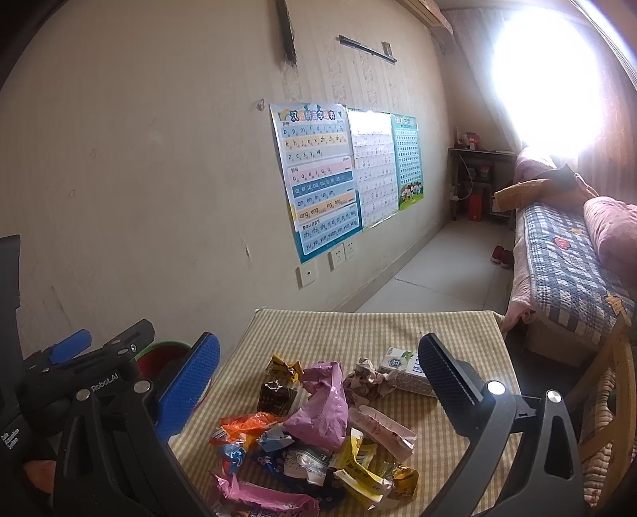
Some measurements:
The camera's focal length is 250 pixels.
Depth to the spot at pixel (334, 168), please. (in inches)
36.3 inches
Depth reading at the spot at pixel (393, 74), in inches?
42.1 inches
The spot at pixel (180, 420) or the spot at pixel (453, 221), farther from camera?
the spot at pixel (453, 221)
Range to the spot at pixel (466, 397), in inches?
2.5 inches
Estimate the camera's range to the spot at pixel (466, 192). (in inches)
81.4 inches
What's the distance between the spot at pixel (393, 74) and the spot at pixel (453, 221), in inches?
60.8 inches
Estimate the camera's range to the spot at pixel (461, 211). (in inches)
85.7 inches
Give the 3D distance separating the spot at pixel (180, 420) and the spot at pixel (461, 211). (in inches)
105.6 inches
